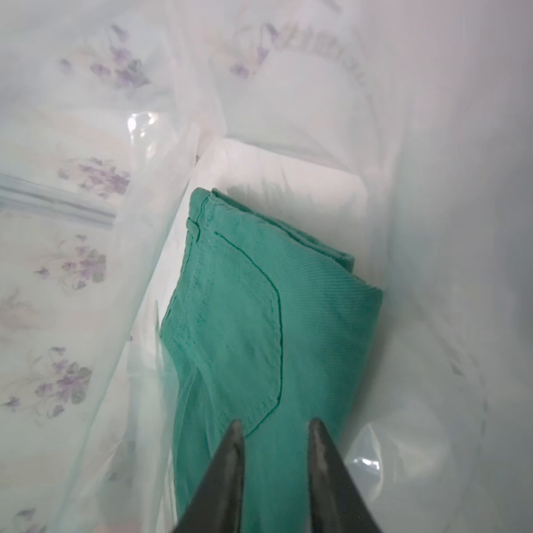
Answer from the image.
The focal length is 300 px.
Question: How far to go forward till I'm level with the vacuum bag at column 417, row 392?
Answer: 3.6 centimeters

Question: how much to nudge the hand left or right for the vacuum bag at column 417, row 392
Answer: 6.7 centimeters right

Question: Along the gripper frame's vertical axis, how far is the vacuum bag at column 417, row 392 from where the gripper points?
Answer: 2.2 centimeters down

